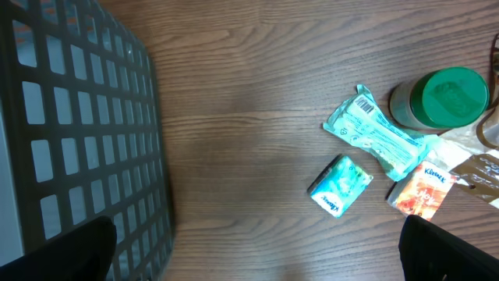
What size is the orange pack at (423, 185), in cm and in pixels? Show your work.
Real size ≈ 7.3 cm
Opposite edges: (406, 214), (436, 166)
Size in the image = √((436 - 406)² + (214 - 166)²) = 57 px
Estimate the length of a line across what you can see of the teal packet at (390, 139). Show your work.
Real size ≈ 12.3 cm
Opposite edges: (342, 103), (420, 162)
Size in the image = √((420 - 342)² + (162 - 103)²) = 98 px
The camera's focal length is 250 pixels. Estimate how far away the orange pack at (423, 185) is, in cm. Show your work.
Depth = focal length × real size / size in the image = 250 × 7.3 / 57 = 32.0 cm
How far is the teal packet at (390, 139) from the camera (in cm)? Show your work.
Depth = focal length × real size / size in the image = 250 × 12.3 / 98 = 31.4 cm
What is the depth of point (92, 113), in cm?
20.5
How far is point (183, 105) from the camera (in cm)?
38.7
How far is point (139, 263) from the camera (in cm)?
25.0
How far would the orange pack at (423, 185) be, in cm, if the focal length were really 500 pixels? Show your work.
Depth = focal length × real size / size in the image = 500 × 7.3 / 57 = 64.0 cm
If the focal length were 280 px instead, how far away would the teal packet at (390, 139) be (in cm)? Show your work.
Depth = focal length × real size / size in the image = 280 × 12.3 / 98 = 35.1 cm
